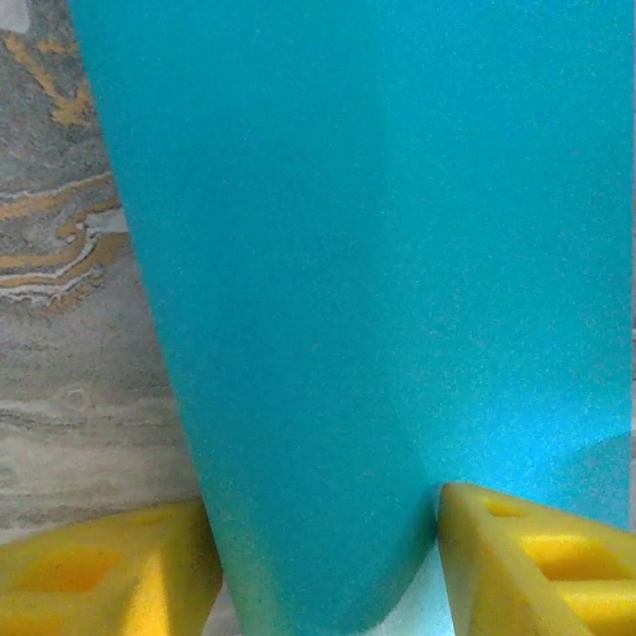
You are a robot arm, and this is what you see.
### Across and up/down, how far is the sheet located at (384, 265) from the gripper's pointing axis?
Right 10 mm, up 44 mm

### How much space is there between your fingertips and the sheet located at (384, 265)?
Around 46 mm

